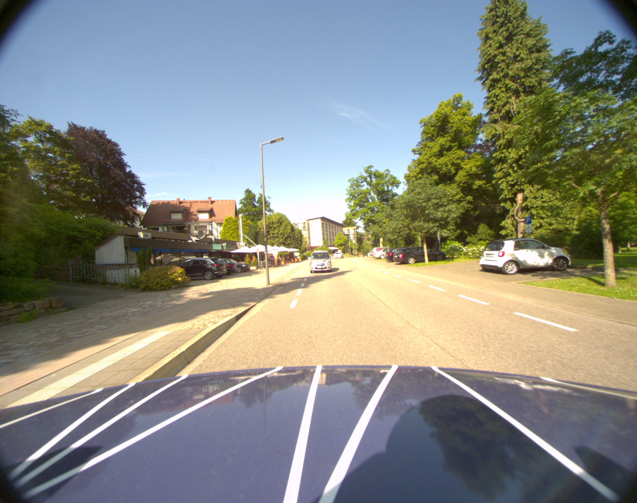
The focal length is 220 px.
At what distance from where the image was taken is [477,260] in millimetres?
16944

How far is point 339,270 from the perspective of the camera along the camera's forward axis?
1832 centimetres

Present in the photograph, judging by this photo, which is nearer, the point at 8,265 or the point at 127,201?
the point at 8,265

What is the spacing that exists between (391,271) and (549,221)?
17113 millimetres

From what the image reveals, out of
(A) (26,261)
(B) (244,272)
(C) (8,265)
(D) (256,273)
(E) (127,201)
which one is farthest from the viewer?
(E) (127,201)

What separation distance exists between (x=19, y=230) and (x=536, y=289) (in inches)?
630

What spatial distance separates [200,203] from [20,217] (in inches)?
2015

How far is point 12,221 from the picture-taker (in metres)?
6.56

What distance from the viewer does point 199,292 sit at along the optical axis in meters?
10.4

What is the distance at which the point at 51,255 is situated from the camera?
1076cm

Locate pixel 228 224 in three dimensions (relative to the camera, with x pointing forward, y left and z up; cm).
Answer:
(4353, 1774, 565)

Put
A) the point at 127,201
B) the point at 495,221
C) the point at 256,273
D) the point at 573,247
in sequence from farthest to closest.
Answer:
1. the point at 127,201
2. the point at 495,221
3. the point at 256,273
4. the point at 573,247

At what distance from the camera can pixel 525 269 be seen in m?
9.54

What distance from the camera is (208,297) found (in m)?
9.12

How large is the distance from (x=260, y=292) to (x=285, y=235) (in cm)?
3656

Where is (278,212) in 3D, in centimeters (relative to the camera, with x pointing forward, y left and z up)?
(4942, 911, 924)

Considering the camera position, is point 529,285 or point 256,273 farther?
point 256,273

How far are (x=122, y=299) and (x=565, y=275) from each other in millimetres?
17932

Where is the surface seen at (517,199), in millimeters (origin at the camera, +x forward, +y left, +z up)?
(23320, -20572, 5699)

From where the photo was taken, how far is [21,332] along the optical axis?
5.41m

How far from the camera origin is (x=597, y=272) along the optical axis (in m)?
8.95

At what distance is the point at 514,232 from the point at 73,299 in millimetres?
33959

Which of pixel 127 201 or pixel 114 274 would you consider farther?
pixel 127 201
